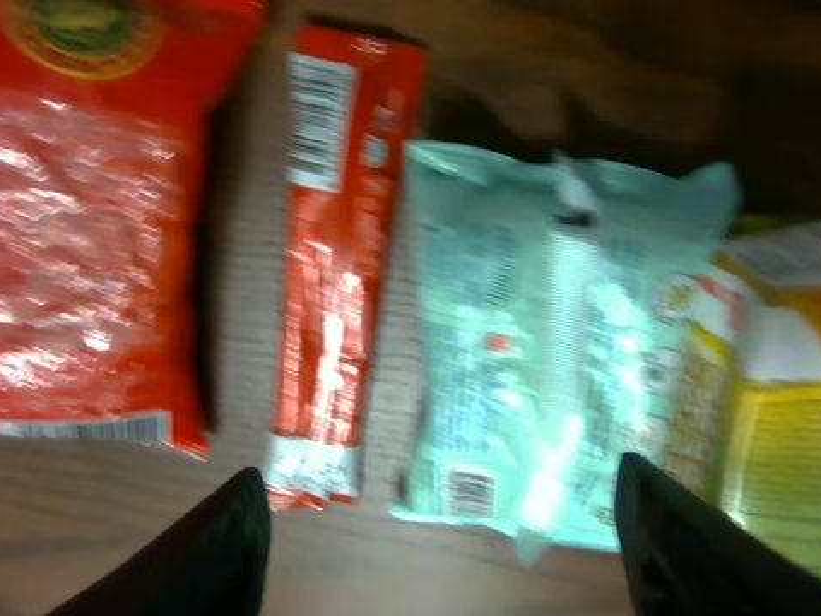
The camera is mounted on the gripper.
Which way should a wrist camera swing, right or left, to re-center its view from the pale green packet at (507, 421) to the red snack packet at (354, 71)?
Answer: Left
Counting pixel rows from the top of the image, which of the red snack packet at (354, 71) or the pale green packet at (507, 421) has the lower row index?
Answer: The red snack packet
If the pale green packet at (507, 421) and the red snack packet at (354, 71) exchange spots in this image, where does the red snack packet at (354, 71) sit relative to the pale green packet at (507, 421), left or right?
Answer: Right
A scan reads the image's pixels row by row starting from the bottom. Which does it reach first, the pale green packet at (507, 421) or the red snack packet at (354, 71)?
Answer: The pale green packet
